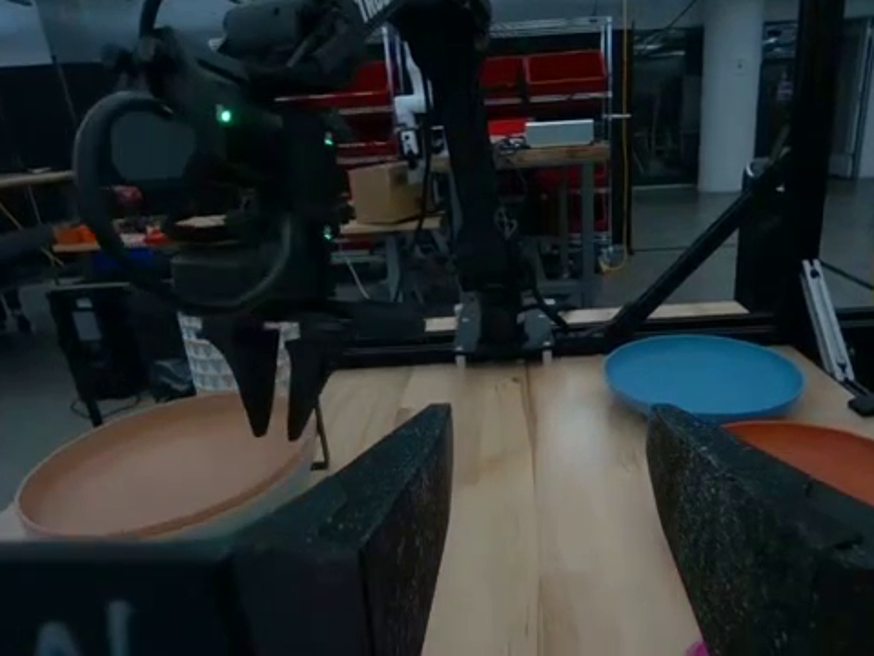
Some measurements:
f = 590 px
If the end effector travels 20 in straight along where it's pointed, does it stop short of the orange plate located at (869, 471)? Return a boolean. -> false
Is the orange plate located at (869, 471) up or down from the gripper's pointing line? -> down
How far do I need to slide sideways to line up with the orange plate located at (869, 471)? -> right 26.9 cm
